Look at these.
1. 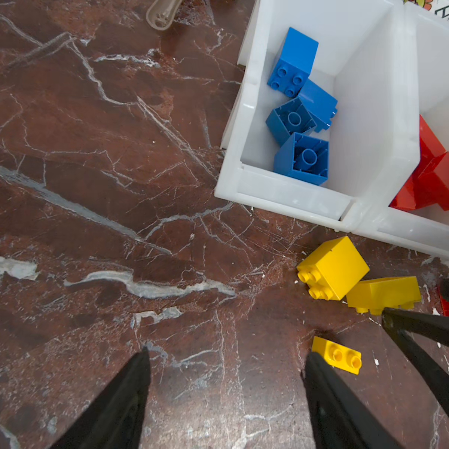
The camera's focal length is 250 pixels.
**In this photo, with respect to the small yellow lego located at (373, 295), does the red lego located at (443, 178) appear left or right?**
right

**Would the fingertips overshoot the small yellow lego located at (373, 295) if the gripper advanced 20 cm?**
Yes.

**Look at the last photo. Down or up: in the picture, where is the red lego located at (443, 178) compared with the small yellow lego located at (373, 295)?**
up

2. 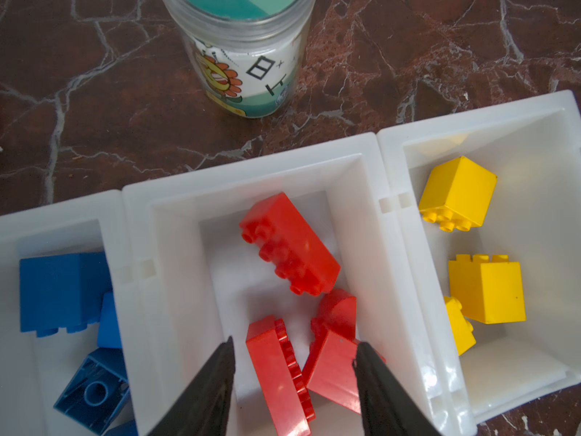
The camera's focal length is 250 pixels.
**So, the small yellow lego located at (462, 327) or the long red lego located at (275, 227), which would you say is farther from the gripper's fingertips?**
small yellow lego

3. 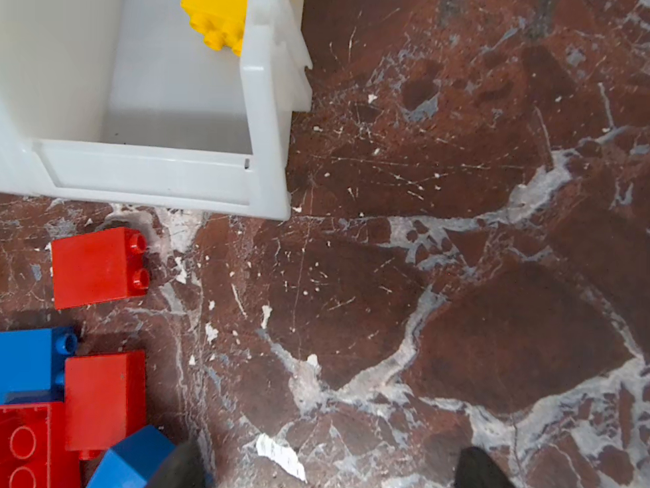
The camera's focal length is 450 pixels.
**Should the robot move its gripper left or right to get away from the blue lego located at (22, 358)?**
right

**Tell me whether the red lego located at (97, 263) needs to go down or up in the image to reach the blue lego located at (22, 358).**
down

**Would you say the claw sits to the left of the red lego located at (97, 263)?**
No.

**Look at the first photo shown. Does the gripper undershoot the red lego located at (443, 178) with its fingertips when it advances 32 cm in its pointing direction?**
No.

